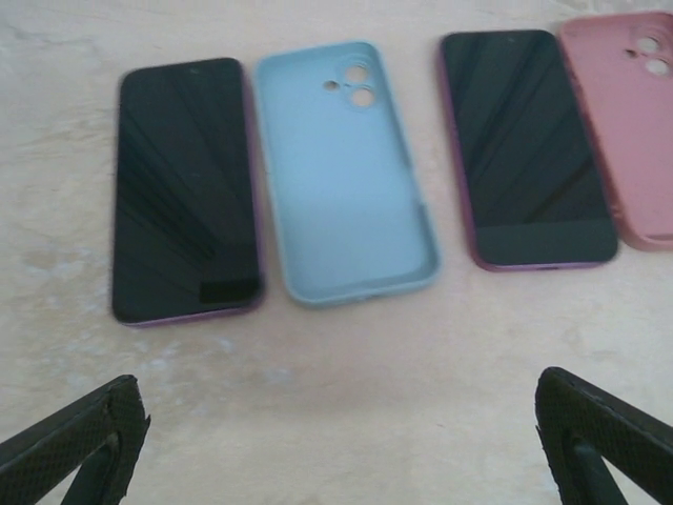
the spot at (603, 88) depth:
24cm
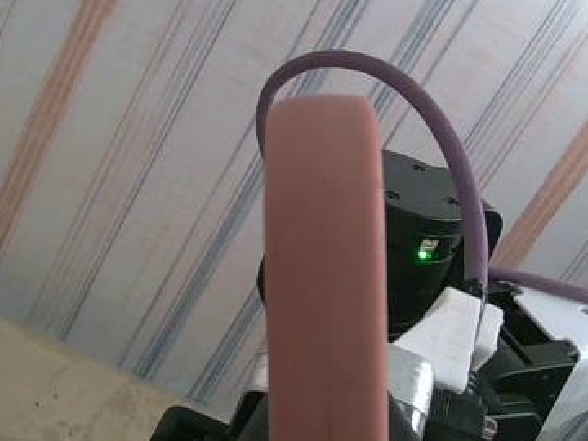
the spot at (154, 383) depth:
80cm
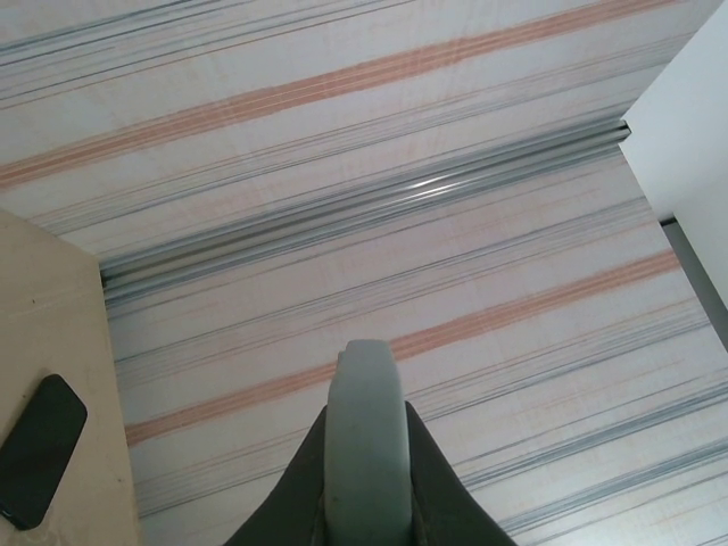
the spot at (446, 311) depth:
74cm
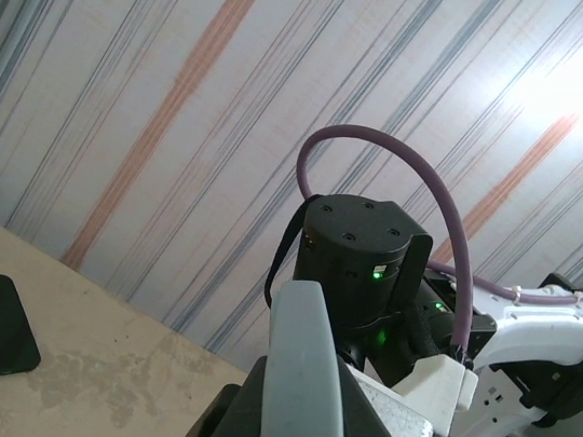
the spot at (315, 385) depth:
7cm
